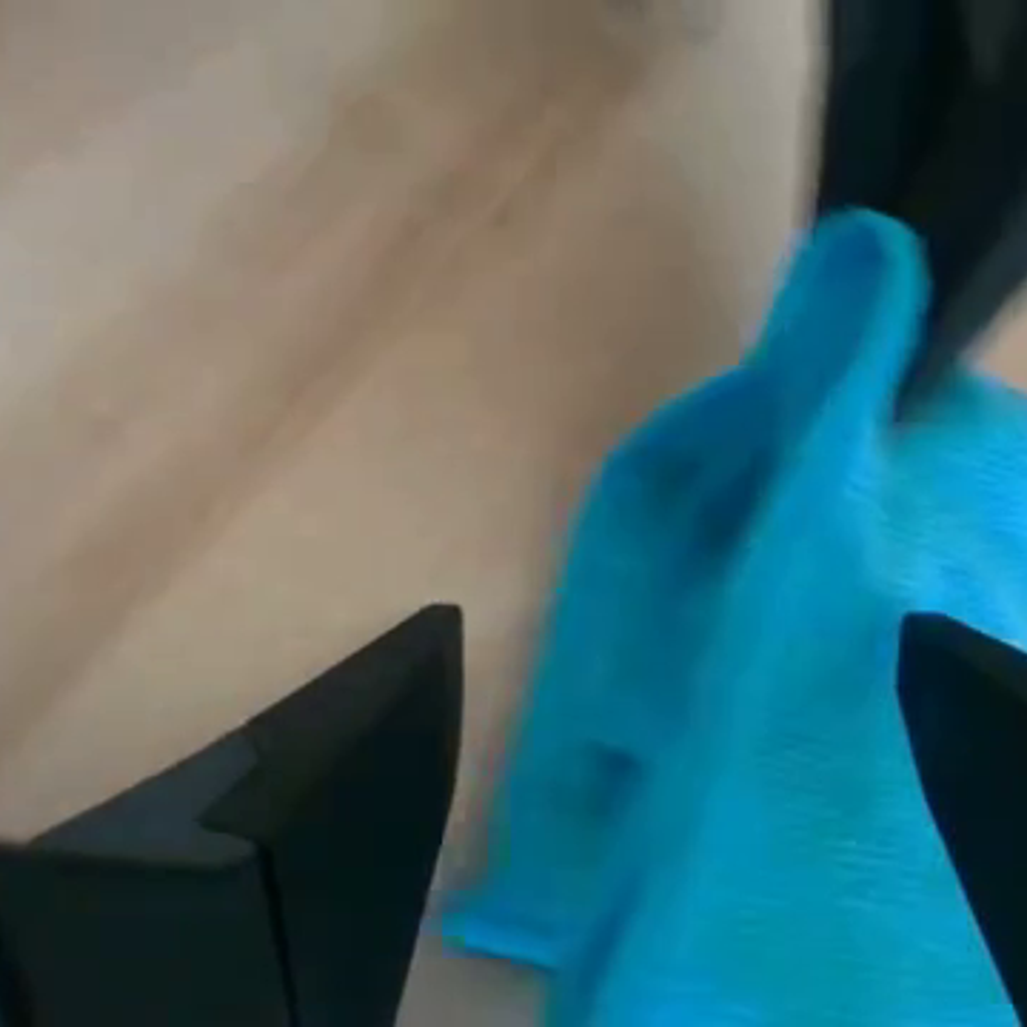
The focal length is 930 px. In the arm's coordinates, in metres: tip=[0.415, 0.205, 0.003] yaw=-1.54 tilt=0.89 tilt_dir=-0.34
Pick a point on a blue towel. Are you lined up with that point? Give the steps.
Blue towel: pixel (720, 874)
Going straight down, the gripper lands at: (643, 698)
Error right in the picture: about 0.011 m
Error up in the picture: about -0.020 m
Picture right, in the arm's axes = (cos(yaw), sin(yaw)) = (cos(-1.54), sin(-1.54)) = (0.031, -1.000)
Picture up, in the arm's axes = (-sin(yaw), cos(yaw)) = (1.000, 0.031)
Move = error right * picture right + error up * picture up = 0.011 * (0.031, -1.000) + (-0.020) * (1.000, 0.031) = (-0.020, -0.012) m
Target = tip + move = (0.415, 0.205) + (-0.020, -0.012) = (0.395, 0.193) m
Distance to move = sqrt((-0.020)^2 + (-0.012)^2) = 0.023 m
Lined up (within 0.02 m)? 0.023 >= 0.02, so no
